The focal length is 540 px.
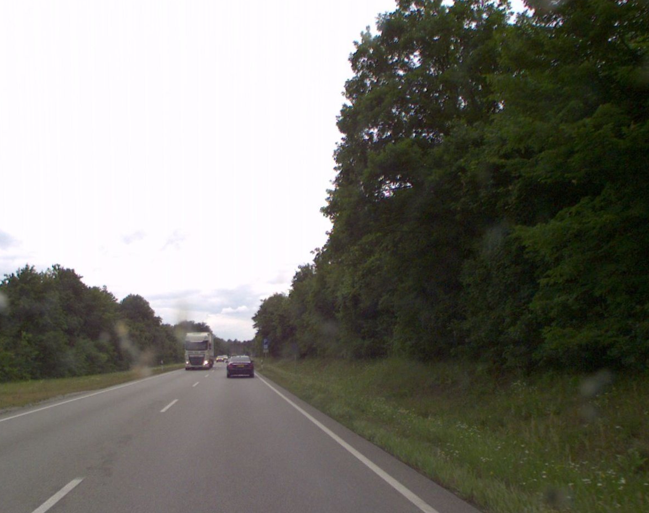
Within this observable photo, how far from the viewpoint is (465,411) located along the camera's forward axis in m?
12.6

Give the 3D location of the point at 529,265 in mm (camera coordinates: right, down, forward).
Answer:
(4447, 326, 13356)

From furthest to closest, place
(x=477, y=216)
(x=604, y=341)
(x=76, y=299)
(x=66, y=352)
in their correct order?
(x=76, y=299), (x=66, y=352), (x=477, y=216), (x=604, y=341)

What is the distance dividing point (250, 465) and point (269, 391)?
1507 cm

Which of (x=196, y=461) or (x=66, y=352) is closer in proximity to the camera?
(x=196, y=461)

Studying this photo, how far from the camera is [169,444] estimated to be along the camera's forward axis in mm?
8523

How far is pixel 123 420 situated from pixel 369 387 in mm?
11987

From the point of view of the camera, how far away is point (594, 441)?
850 cm

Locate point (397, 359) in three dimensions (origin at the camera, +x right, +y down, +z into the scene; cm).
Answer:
(307, 459, 2460)

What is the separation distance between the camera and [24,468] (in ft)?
20.8

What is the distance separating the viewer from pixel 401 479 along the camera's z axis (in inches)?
247

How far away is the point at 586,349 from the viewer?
11839 millimetres

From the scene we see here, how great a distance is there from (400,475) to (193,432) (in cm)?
492

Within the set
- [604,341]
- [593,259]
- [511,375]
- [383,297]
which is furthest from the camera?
[383,297]

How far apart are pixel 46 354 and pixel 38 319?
11.4ft

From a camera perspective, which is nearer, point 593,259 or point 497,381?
point 593,259

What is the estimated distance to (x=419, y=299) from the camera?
21.9 meters

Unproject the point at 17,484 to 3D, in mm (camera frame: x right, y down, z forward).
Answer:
(-3632, 2624, 5479)

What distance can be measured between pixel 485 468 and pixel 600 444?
2666 mm

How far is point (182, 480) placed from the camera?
19.5ft

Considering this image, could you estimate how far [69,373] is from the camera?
5111 cm

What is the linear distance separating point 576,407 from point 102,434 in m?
8.83

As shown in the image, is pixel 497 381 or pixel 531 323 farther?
pixel 497 381
